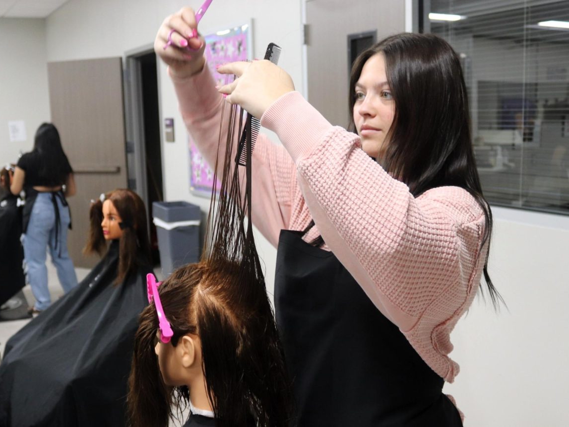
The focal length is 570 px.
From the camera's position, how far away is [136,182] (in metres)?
5.61

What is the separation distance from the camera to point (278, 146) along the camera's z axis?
1269 mm

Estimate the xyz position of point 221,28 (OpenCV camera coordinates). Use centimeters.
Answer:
(-42, -123, 383)

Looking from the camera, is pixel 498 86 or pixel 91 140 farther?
pixel 91 140

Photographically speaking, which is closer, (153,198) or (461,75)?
(461,75)

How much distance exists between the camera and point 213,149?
1.22m

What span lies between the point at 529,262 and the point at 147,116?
466 cm

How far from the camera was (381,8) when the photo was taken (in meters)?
2.55

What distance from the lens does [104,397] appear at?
215 centimetres

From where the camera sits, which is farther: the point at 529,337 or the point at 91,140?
the point at 91,140

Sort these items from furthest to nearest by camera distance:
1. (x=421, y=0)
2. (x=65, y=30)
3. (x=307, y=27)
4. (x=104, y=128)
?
(x=65, y=30) > (x=104, y=128) > (x=307, y=27) > (x=421, y=0)

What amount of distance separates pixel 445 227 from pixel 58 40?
7.37m

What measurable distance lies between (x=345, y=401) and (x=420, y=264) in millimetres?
373

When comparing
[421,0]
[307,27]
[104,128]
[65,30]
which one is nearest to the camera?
[421,0]

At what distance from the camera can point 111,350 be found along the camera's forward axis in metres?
2.22

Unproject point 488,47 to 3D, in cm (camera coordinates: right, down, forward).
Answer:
(78, -63, 219)

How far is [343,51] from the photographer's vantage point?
9.32ft

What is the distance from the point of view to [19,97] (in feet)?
25.0

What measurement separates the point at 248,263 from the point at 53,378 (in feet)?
4.81

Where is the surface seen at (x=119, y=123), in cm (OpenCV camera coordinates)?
(-158, -85, 548)

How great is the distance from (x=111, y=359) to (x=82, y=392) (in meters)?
0.16

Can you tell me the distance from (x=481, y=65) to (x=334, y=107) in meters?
0.89

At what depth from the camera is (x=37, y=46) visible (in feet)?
25.1
